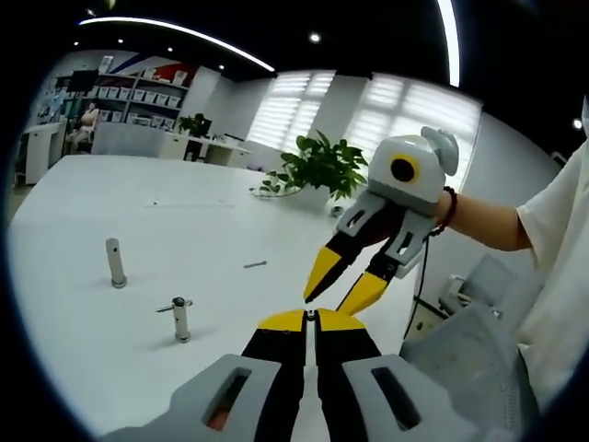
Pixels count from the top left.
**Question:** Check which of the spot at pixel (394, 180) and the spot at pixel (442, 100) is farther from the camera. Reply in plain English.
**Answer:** The spot at pixel (442, 100) is farther.

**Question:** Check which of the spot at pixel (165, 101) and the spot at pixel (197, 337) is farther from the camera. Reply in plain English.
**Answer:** The spot at pixel (165, 101) is farther.

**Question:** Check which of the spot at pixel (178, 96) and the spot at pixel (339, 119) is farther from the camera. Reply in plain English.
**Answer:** The spot at pixel (178, 96) is farther.

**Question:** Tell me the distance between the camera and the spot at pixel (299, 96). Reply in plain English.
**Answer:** Somewhere near 3.09 m.

